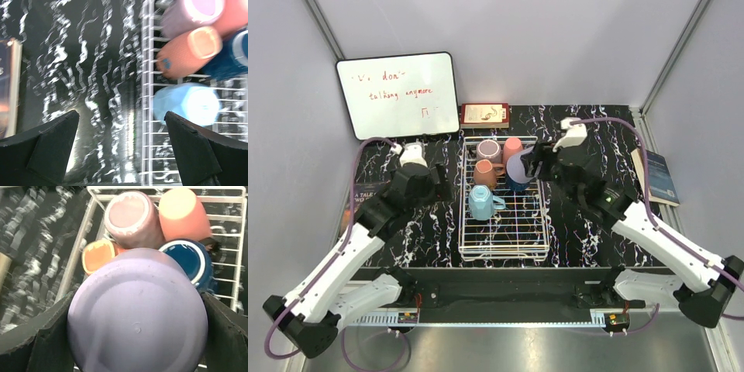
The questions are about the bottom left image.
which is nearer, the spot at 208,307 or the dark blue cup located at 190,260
The spot at 208,307, by the look of it.
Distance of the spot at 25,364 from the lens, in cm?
7.7cm.
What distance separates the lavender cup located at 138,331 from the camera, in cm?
I'd estimate 10.9cm.
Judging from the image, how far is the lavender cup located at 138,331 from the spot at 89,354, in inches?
Somewhere around 0.9in.
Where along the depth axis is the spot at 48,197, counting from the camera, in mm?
It's 672mm away.
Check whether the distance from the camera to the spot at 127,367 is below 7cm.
no
